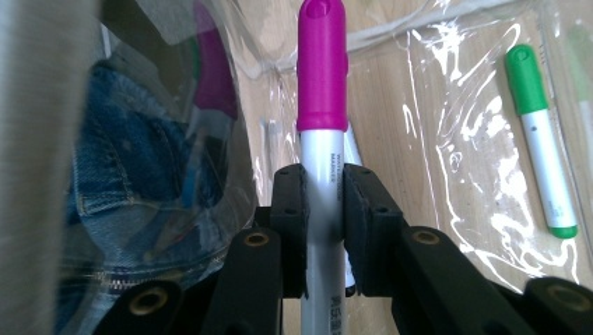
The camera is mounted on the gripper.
length estimate for the green-capped marker at (543, 140) (centimetres): 13.4
